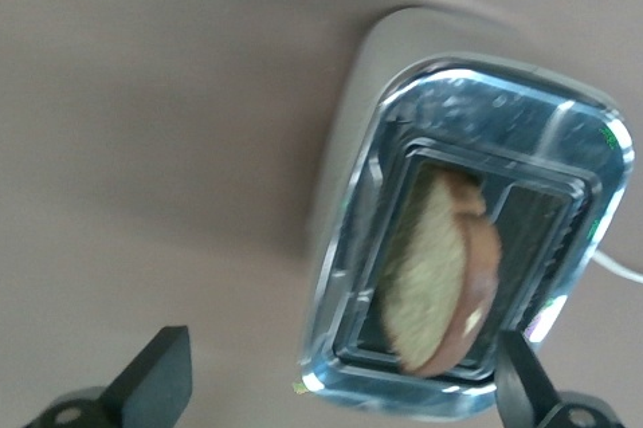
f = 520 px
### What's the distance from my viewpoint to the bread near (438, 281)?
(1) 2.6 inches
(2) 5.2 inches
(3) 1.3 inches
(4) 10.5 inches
4

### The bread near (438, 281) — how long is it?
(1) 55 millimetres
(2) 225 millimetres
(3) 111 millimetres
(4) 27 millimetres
3

